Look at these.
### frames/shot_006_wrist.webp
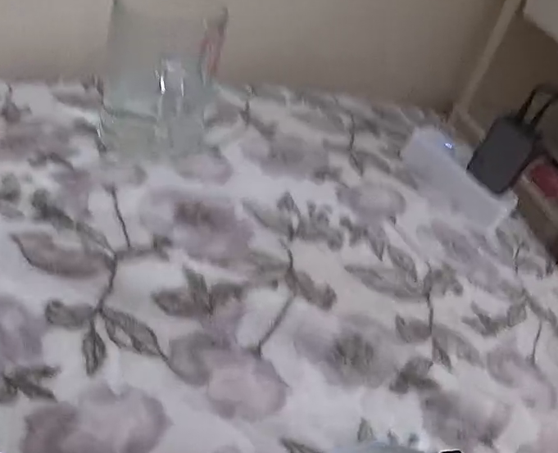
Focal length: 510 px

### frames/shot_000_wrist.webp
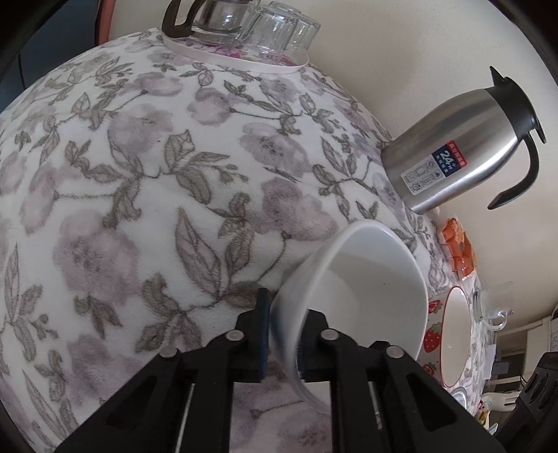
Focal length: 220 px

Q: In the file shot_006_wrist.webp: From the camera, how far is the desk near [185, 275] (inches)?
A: 10.9 inches.
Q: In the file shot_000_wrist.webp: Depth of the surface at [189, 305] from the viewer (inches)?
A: 4.8 inches.
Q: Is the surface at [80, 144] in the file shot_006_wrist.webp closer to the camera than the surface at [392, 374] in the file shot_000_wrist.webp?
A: No.
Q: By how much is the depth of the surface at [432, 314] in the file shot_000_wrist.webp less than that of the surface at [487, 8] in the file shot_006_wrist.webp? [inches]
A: 15.6 inches.
